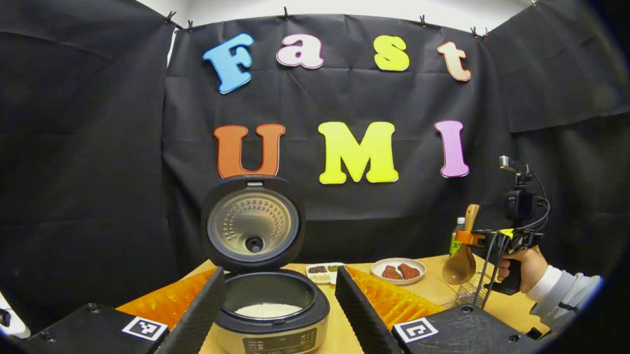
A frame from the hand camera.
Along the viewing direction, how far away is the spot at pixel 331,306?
21.6 inches.
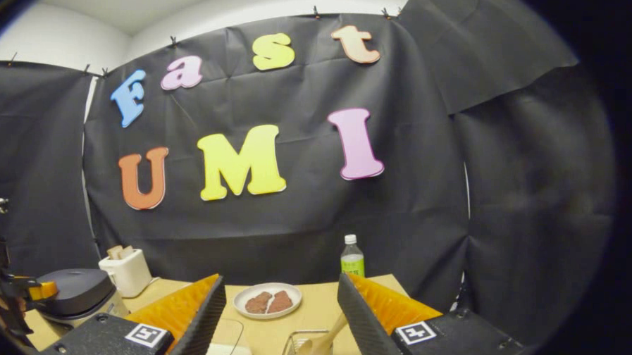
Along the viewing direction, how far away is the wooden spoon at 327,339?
10.2 inches.
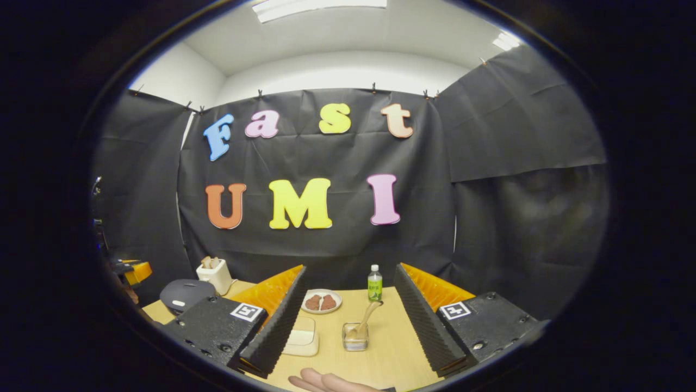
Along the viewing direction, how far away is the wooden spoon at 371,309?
16.9 inches.
